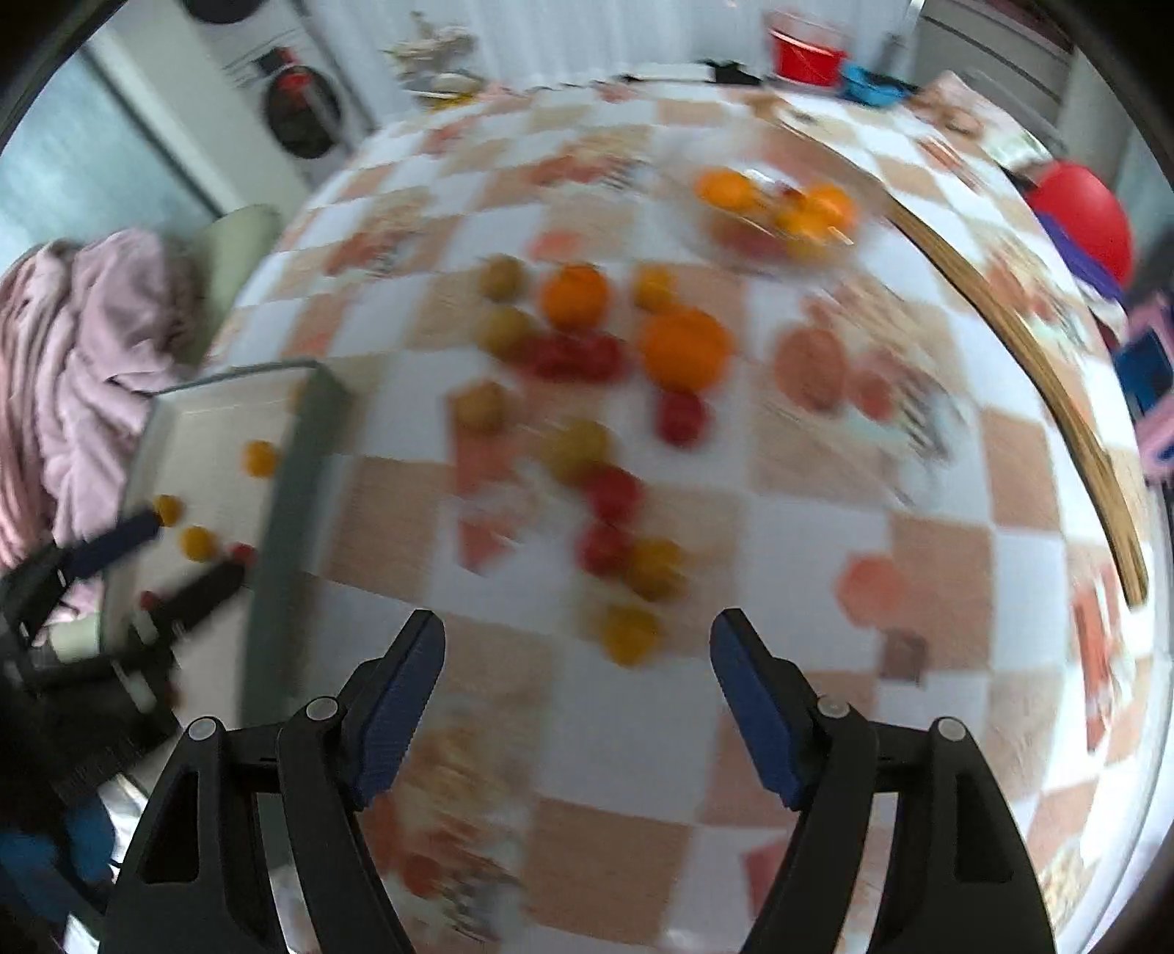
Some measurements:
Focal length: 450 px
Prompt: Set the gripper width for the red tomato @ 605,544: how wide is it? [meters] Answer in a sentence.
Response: The red tomato @ 605,544 is approximately 0.018 m in width.

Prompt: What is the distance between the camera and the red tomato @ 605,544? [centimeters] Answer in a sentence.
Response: The estimated depth of the red tomato @ 605,544 from the camera is 16.1 cm.

